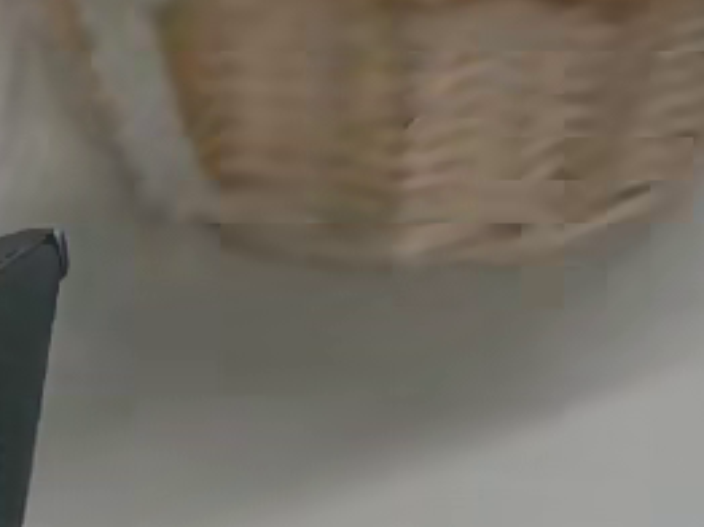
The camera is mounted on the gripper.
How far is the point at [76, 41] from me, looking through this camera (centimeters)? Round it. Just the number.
21
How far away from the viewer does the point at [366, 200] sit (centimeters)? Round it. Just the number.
23
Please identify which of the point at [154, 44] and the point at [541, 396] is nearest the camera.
point at [154, 44]
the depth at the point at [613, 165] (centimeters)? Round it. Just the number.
22
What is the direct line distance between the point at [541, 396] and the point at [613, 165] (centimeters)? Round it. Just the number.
6
